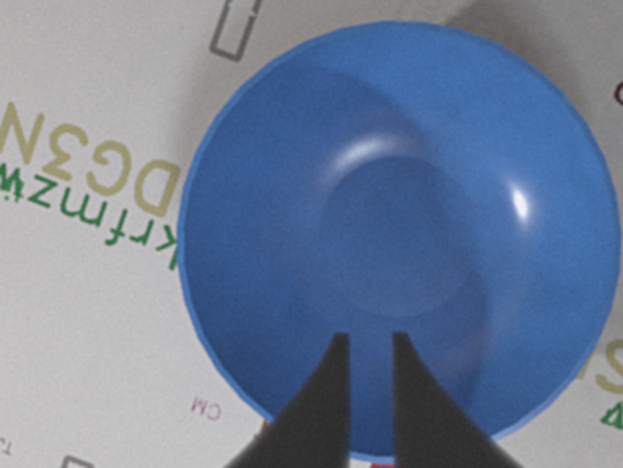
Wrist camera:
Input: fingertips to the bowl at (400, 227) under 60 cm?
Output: Yes
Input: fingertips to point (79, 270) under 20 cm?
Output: No
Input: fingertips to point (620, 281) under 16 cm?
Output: No
